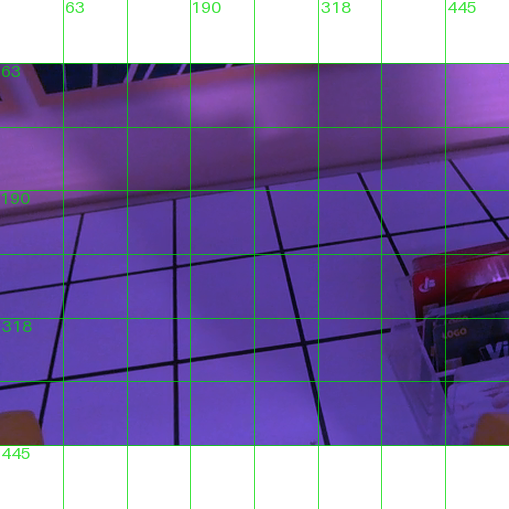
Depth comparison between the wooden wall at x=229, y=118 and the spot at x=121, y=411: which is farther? The wooden wall at x=229, y=118.
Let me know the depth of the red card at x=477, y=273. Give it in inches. I'd estimate 10.9 inches.
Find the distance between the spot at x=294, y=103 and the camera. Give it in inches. 17.7 inches or so.
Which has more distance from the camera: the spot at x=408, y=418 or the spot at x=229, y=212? The spot at x=229, y=212.
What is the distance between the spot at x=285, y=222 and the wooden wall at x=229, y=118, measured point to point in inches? Straight line: 4.9 inches.
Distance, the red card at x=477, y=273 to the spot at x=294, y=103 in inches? I get 10.3 inches.
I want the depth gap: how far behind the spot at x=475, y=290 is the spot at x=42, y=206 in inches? About 8.3 inches.
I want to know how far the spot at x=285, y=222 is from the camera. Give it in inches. Estimated at 16.9 inches.
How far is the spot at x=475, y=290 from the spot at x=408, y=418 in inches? About 3.7 inches, straight-line.
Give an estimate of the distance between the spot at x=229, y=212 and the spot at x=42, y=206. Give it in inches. 8.6 inches or so.
